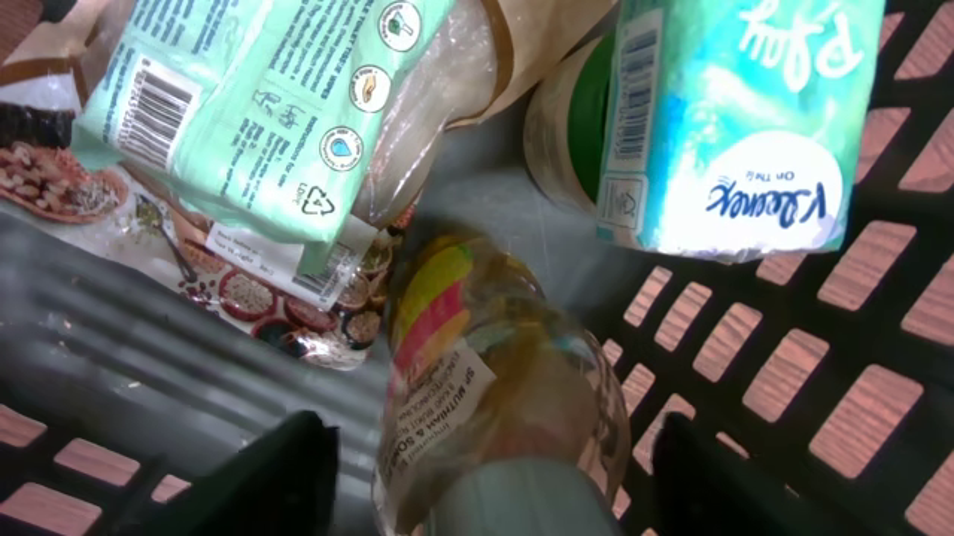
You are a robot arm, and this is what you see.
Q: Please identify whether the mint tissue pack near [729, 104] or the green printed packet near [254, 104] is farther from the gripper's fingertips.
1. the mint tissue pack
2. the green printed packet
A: 2. the green printed packet
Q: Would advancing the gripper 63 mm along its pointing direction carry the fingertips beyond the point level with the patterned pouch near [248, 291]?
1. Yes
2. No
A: 2. No
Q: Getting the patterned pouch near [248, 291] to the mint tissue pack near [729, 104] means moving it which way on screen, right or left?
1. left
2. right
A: 2. right
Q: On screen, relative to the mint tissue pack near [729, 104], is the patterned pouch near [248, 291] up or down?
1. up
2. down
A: 2. down
